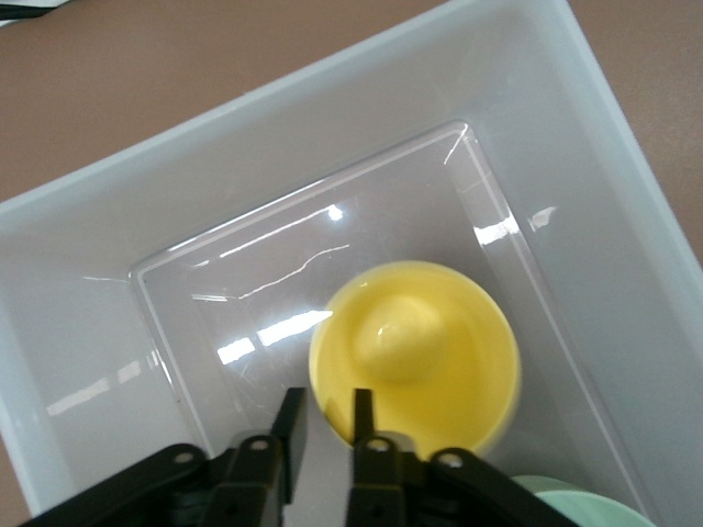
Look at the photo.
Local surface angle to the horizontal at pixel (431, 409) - 62 degrees
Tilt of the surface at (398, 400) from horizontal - 59 degrees
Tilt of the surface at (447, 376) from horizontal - 62 degrees
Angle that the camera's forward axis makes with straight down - 6 degrees
